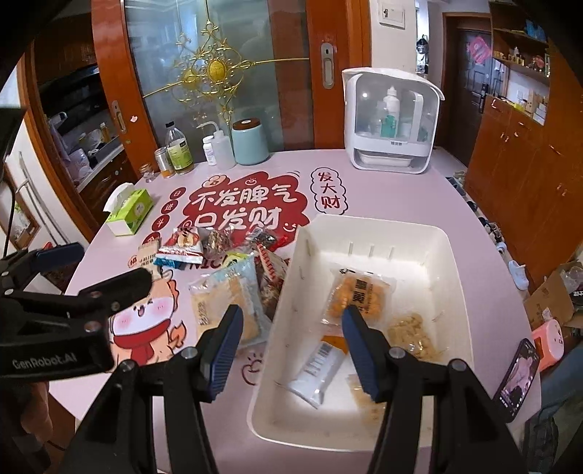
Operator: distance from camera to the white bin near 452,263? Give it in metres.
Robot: Approximately 0.268 m
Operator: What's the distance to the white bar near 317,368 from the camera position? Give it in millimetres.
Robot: Approximately 258 mm
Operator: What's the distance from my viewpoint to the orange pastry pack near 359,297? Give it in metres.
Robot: Approximately 0.293 m
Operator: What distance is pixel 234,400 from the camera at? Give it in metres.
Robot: Approximately 0.250 m
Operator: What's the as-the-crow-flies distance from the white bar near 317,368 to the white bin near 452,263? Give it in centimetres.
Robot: Approximately 24.5 cm
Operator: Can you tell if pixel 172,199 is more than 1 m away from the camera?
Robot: Nope
